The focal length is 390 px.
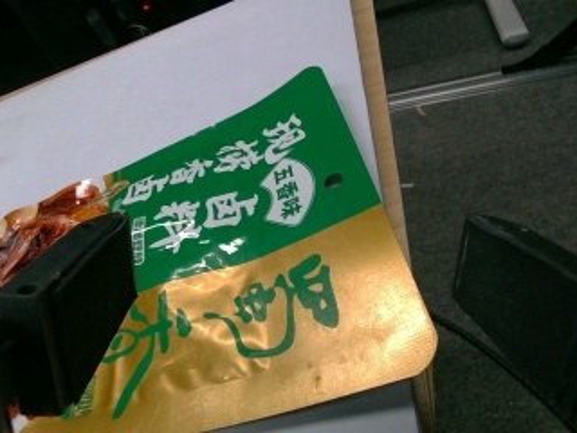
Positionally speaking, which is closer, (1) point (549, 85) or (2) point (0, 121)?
(2) point (0, 121)

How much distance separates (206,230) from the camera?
0.557 feet

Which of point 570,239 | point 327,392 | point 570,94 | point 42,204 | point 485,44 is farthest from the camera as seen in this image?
point 485,44

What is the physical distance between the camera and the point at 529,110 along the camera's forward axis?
1.048 meters

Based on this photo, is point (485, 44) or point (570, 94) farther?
point (485, 44)

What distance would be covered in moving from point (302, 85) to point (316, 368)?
14.0 centimetres

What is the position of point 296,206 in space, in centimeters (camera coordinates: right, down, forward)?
(0.3, -0.4, 16.0)

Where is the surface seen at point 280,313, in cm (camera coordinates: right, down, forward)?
(-0.3, 3.3, 13.6)

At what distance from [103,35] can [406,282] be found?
1.798 m

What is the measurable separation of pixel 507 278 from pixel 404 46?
1.519 m

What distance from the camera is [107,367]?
0.480 ft

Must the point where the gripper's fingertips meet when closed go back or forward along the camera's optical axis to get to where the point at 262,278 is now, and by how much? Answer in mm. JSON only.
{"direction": "forward", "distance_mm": 34}

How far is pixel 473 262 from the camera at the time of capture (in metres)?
0.093

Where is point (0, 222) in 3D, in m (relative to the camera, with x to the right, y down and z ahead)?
(-0.189, 0.004, 0.243)

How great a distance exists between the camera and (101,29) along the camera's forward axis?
1.541 metres

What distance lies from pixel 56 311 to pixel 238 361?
0.079m

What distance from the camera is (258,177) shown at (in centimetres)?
17.9

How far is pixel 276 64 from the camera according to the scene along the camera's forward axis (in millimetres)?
263

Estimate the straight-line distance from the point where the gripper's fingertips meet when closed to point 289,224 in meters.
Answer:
0.043

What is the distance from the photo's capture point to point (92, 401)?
0.456 feet

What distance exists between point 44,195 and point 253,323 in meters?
0.212

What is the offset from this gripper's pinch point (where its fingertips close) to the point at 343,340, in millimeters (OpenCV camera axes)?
(17, 32, 10)

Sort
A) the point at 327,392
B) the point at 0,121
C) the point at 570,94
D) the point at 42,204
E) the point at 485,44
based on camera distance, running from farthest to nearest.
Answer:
1. the point at 485,44
2. the point at 570,94
3. the point at 0,121
4. the point at 42,204
5. the point at 327,392

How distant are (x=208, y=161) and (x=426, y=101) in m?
1.142

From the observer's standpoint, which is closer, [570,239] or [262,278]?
[262,278]

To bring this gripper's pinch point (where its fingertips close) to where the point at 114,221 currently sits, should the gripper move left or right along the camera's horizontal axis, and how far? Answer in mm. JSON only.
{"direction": "left", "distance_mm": 40}

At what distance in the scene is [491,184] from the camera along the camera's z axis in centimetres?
94.4
